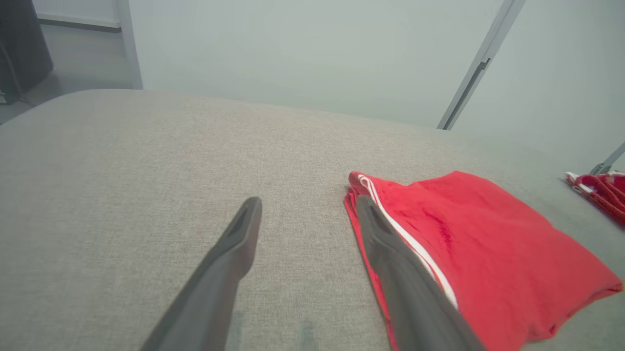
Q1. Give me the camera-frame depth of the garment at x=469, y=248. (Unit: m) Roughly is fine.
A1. Approximately 0.21 m

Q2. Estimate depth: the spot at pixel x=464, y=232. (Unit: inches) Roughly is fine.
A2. Approximately 9 in

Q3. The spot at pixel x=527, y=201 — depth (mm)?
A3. Approximately 320 mm

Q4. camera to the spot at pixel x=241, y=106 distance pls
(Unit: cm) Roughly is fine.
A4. Approximately 40 cm

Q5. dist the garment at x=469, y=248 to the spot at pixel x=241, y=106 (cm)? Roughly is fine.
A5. Approximately 36 cm

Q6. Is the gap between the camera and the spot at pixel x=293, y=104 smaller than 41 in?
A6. Yep

